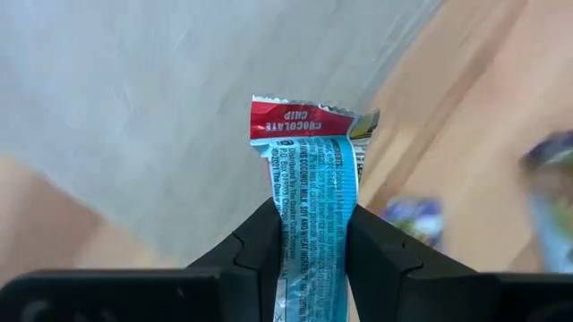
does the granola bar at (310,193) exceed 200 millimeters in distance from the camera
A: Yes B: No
B
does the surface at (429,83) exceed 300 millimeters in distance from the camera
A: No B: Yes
A
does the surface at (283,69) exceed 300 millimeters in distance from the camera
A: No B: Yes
A
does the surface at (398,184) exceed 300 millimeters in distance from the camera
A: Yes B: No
B
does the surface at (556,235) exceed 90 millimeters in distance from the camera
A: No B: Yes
B
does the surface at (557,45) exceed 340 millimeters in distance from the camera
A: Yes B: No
B
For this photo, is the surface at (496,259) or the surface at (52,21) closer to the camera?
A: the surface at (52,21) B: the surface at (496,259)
A
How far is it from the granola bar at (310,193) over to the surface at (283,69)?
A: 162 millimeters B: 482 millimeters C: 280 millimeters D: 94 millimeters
D
